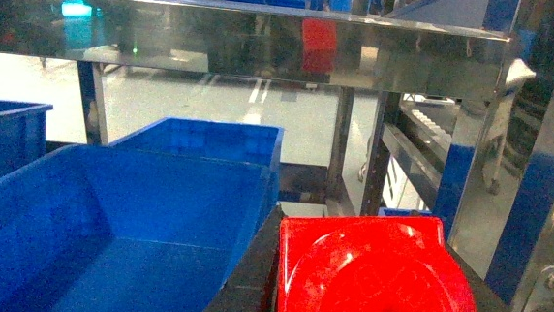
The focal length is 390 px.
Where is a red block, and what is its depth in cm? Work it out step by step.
Location: (372, 288)
Edges: (278, 285), (469, 285)
Apparent size = 469 - 278 = 191 px
Actual size ≈ 3.2 cm
Distance from the camera = focal length × actual size / apparent size = 390 × 3.2 / 191 = 6.5 cm
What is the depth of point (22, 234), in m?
0.515
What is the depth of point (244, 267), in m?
0.071
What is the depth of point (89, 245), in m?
0.626
